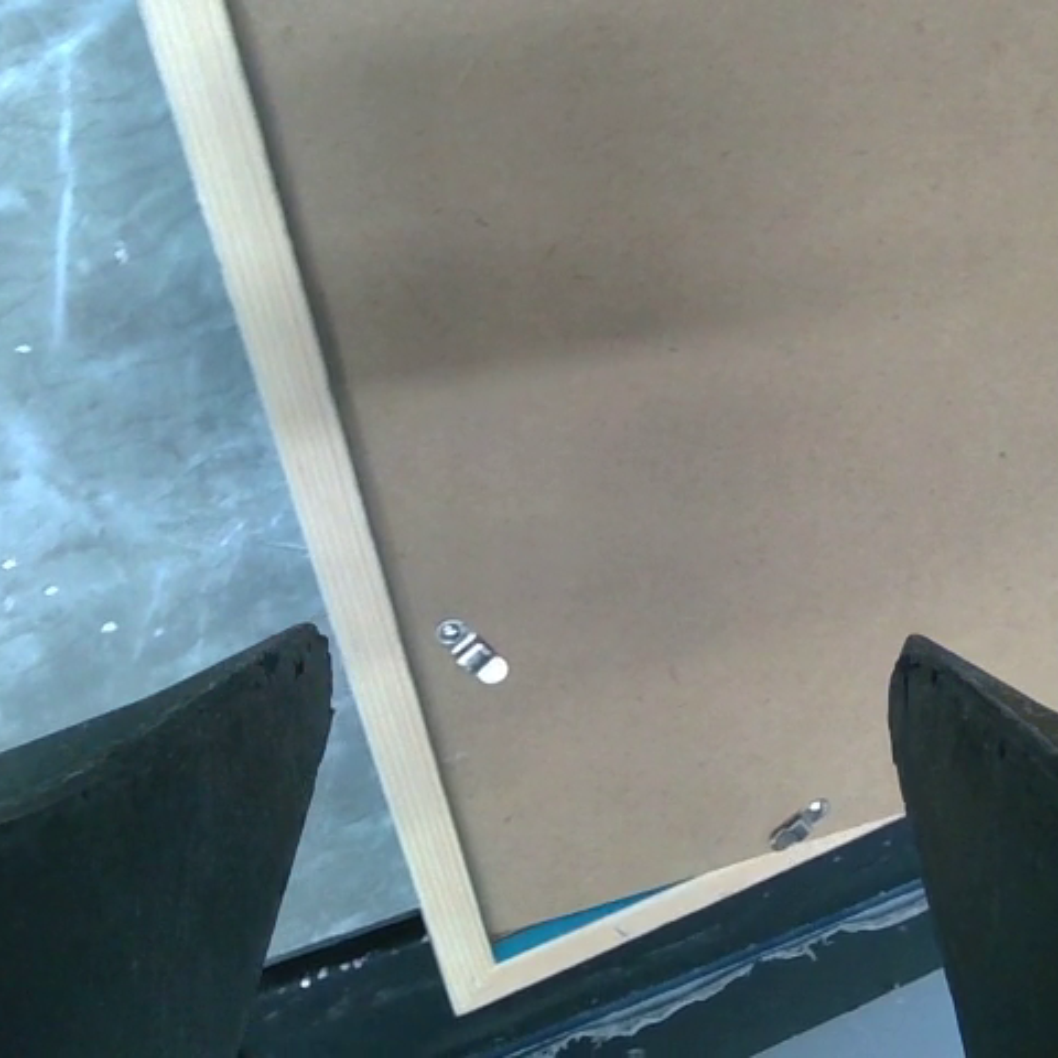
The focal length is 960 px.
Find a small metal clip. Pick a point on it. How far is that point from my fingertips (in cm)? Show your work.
Where the fingertips would meet: at (608, 647), depth ≈ 14.9 cm
Small metal clip: at (477, 660), depth ≈ 25.8 cm
Ahead = object depth - fingertip depth = 25.8 - 14.9 = 10.9 cm
Right of the fingertips ≈ -4.0 cm
Down from the fingertips ≈ 1.6 cm
Total distance = sqrt(ahead^2 + right^2 + down^2) = sqrt(10.9^2 + (-4.0)^2 + 1.6^2) = 11.7 cm
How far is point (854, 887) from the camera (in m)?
0.379
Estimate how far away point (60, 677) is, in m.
0.230
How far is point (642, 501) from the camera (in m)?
0.253
